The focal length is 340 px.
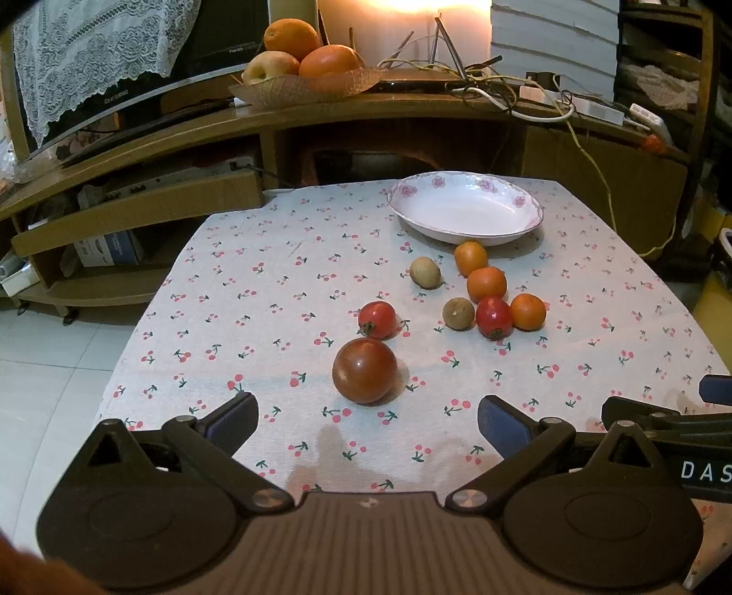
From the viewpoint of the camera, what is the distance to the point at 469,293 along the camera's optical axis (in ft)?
0.937

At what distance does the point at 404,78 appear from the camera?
0.501m

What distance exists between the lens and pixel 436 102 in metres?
0.413

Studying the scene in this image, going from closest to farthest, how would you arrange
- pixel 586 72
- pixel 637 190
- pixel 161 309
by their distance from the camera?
pixel 161 309
pixel 637 190
pixel 586 72

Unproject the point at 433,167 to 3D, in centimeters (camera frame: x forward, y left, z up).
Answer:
(51.4, -10.5, 24.5)

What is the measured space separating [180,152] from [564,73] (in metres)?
0.924

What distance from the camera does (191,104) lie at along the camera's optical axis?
0.632 meters

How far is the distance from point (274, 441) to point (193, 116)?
652 millimetres

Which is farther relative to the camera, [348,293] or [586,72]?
[586,72]

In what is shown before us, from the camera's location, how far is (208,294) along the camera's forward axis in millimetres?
319

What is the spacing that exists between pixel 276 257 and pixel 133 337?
176 mm

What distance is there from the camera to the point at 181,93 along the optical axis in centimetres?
61.2

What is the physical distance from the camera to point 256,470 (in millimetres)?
189

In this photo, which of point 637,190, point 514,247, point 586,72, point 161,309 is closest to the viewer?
point 161,309

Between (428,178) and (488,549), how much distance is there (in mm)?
452

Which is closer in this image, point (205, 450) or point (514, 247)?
point (205, 450)

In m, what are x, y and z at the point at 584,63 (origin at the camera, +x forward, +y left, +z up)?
(0.576, -0.578, 0.677)

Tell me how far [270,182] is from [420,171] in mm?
250

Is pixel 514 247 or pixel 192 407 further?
pixel 514 247

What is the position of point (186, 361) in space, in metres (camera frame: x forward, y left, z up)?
(0.254, 0.152, -0.037)

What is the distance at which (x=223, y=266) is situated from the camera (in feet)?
1.164

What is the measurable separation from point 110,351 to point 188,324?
0.536 m

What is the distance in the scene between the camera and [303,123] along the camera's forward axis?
43.1cm
